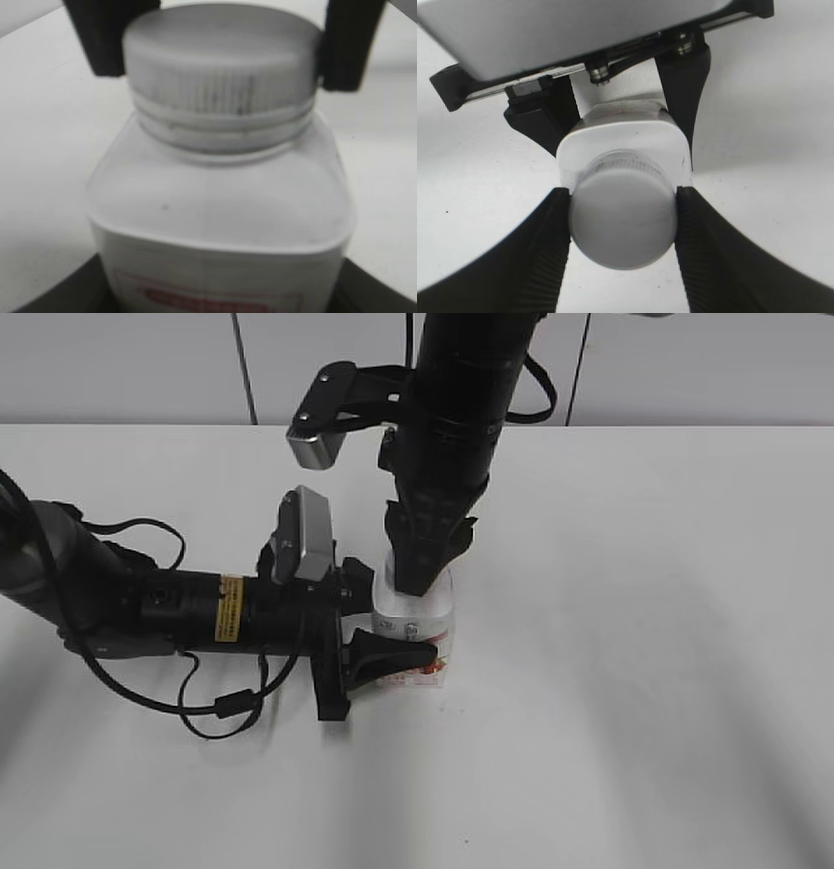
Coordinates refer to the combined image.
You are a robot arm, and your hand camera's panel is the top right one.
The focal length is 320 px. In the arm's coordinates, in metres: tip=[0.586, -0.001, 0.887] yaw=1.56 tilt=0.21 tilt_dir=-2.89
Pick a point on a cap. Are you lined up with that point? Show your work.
Cap: at (622, 218)
Spot straight below the gripper: (624, 211)
Offset right in the picture ~ 0.000 m
Offset up in the picture ~ 0.004 m
Picture right, in the arm's axes = (cos(yaw), sin(yaw)) = (cos(1.56), sin(1.56)) = (0.011, 1.000)
Picture up, in the arm's axes = (-sin(yaw), cos(yaw)) = (-1.000, 0.011)
Move = offset right * picture right + offset up * picture up = 0.000 * (0.011, 1.000) + 0.004 * (-1.000, 0.011) = (-0.004, 0.000) m
Target = tip + move = (0.586, -0.001) + (-0.004, 0.000) = (0.582, -0.001) m
Distance to move = sqrt((-0.004)**2 + 0.000**2) = 0.004 m
Lined up (within 0.02 m)? 0.004 < 0.02, so yes
